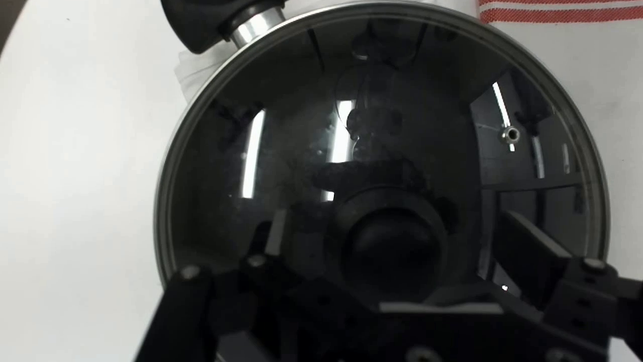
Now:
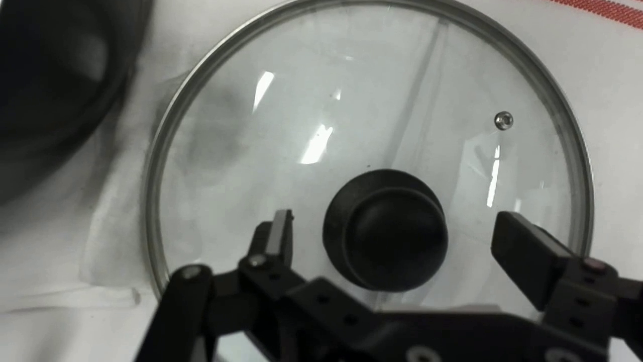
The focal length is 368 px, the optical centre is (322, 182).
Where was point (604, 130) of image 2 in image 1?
out of view
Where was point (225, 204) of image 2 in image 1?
hidden
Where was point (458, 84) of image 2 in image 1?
out of view
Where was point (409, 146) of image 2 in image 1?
out of view
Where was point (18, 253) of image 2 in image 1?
hidden
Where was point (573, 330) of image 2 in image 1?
on the gripper
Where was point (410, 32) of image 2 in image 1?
out of view
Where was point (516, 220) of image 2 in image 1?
on the gripper
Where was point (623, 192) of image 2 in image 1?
out of view
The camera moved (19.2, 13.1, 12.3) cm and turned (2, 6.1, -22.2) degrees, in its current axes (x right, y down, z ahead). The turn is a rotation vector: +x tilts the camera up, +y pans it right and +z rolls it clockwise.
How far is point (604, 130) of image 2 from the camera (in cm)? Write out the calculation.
Same point in image 1: out of view, so can't triangulate
Estimated depth ~ 21.5 cm
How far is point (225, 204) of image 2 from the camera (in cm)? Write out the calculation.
Same point in image 1: hidden, so can't triangulate
Estimated depth ~ 20.6 cm
